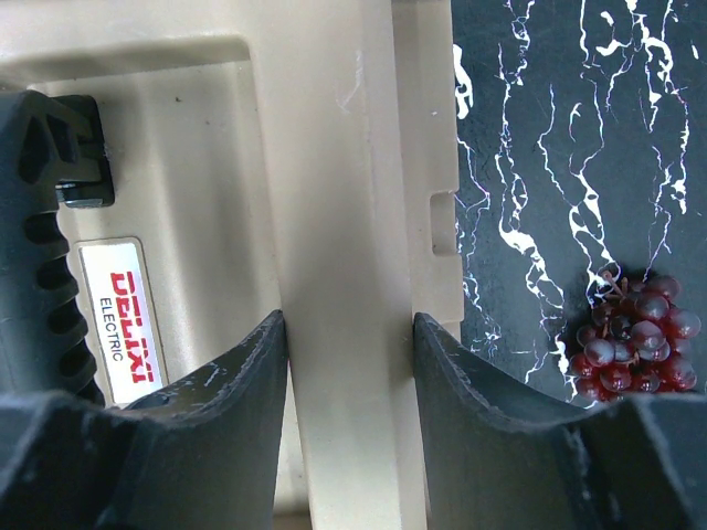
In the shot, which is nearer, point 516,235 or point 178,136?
point 178,136

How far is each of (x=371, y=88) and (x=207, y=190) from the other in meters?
0.063

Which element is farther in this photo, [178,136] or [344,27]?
[178,136]

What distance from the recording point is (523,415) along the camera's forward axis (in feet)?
0.215

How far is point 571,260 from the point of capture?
0.344 meters

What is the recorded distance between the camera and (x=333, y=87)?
0.383ft

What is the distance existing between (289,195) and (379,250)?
0.099ft

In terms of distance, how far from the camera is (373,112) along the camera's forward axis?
120 millimetres

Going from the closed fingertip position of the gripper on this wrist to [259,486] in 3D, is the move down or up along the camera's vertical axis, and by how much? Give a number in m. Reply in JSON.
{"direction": "down", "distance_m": 0.029}

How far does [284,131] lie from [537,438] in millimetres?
100

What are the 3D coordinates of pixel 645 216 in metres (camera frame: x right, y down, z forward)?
(0.226, -0.041, 0.336)

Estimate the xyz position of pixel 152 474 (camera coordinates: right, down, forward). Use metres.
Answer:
(-0.025, 0.025, 0.052)

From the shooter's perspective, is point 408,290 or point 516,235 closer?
point 408,290

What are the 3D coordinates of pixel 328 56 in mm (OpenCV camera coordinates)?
(-8, -57, 115)

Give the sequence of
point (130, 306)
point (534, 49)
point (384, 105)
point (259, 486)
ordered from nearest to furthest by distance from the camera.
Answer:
point (259, 486)
point (384, 105)
point (130, 306)
point (534, 49)

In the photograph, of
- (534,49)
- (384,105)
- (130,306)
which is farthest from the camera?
(534,49)

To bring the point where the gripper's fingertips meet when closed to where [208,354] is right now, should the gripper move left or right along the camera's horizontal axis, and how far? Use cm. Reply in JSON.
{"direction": "left", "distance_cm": 5.3}

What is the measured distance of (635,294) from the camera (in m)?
0.321

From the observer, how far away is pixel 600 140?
325mm

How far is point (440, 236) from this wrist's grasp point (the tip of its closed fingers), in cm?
4.6

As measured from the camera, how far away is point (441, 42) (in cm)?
14.3

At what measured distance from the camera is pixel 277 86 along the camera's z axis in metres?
0.117

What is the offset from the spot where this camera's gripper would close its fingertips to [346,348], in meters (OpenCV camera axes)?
(-0.002, 0.005, -0.016)

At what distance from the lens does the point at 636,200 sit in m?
0.334

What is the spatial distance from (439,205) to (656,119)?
0.885ft

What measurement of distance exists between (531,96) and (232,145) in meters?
0.263
